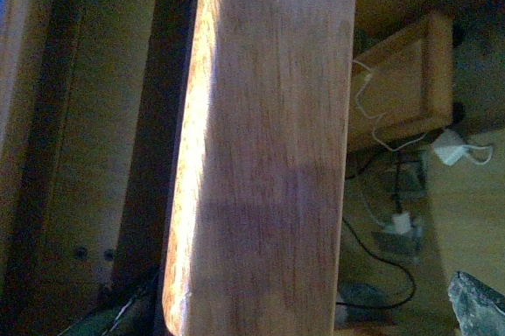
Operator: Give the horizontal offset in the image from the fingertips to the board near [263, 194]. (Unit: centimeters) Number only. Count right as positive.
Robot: -1.3
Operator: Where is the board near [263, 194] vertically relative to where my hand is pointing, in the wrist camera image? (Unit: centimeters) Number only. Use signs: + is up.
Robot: 3.2
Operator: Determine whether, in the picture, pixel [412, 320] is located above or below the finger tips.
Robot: below
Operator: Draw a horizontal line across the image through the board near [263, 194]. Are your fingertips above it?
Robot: no
